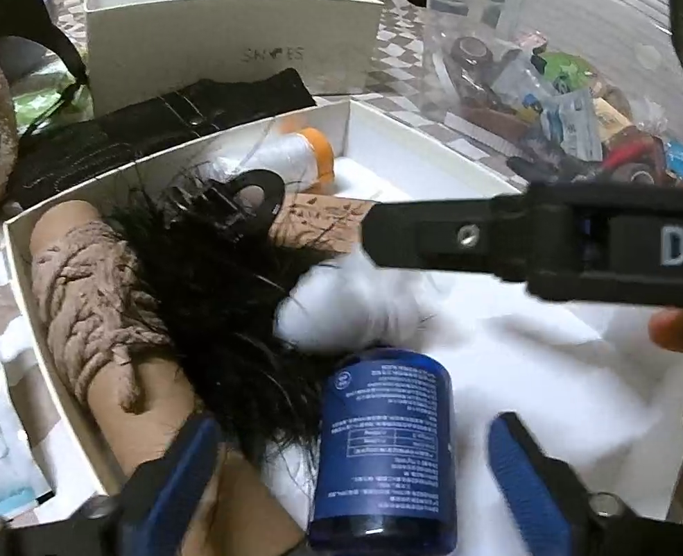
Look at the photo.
Input: What's the z-distance of the white box at x=423, y=157 from the camera?
Output: Approximately 29.8 cm.
Input: From the camera, how far is the blue bottle at x=386, y=446?
Output: Approximately 12.3 cm.
Input: When you look at this photo, can you tell me which of the two, the point at x=213, y=166 or the point at x=593, y=544, is positioned farther away from the camera that took it?
Output: The point at x=213, y=166.
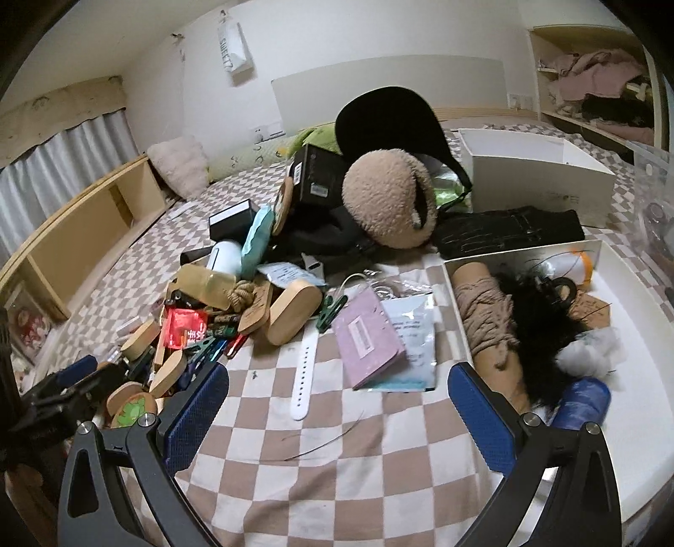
Input: What's the z-distance of the point at x=386, y=219 from the camera?
Output: Approximately 33.1 cm.
Input: From the camera, how far is the black folded cloth at x=510, y=229?
Output: Approximately 32.5 cm.
Input: When you look at this photo, can you tell me which of the two, the white box at x=535, y=173 or the white watch strap at x=306, y=379, is positioned farther away from the camera that took it?
Output: The white box.
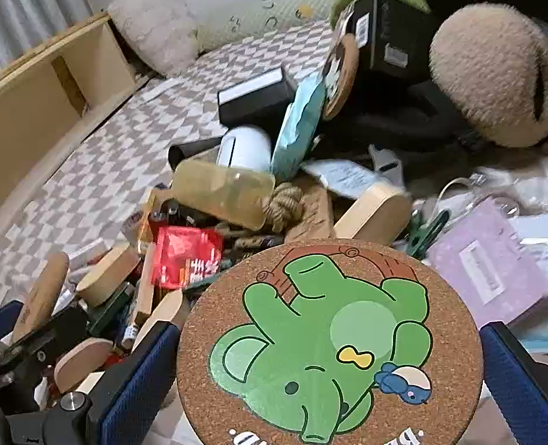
Input: What's the z-distance of the purple booklet at x=485, y=271 from the camera?
Output: Approximately 20.7 cm.
Input: From the camera, how far is the point at x=451, y=282?
Output: Approximately 22.8 cm.
Input: When you look at this photo, can you tell me which of the two, the point at x=368, y=63 or the point at x=492, y=52, is positioned farther away from the camera that took it?
Output: The point at x=368, y=63.
